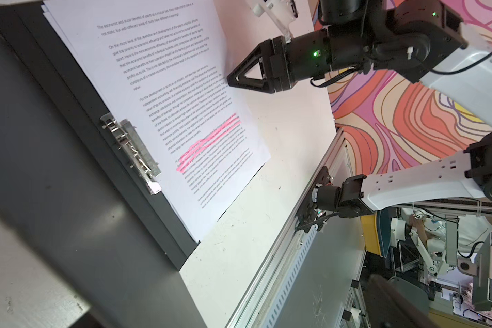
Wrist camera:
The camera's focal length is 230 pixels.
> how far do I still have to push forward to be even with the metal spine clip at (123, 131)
7.4 in
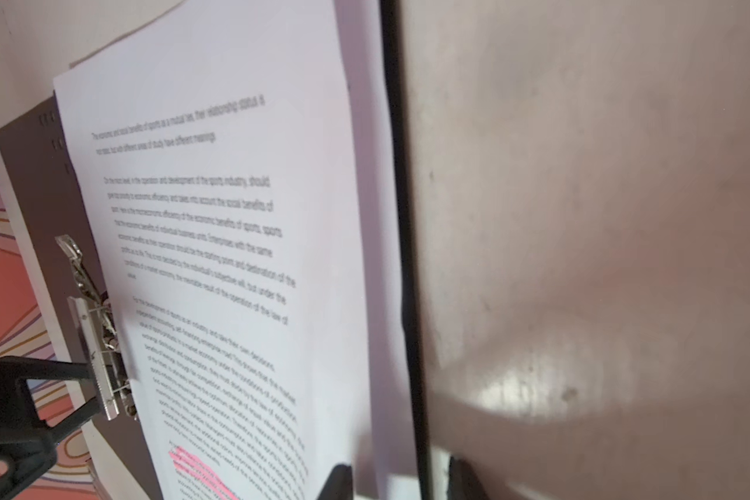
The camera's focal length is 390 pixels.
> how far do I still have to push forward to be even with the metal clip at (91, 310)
5.1 in
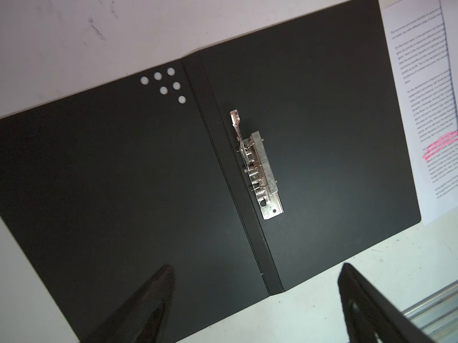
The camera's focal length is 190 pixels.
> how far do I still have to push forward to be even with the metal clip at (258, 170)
6.0 in
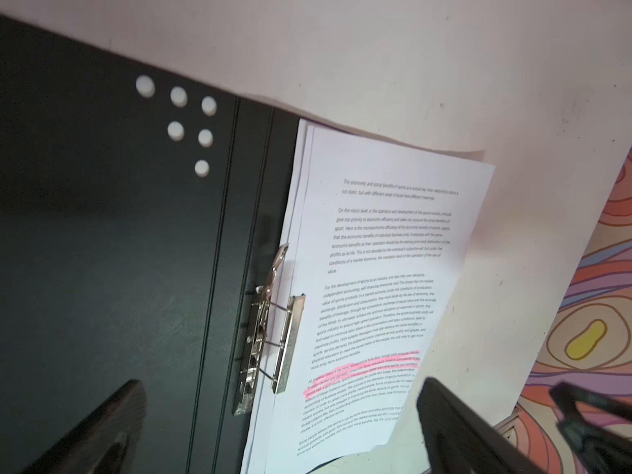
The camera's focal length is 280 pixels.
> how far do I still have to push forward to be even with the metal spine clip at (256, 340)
3.1 in
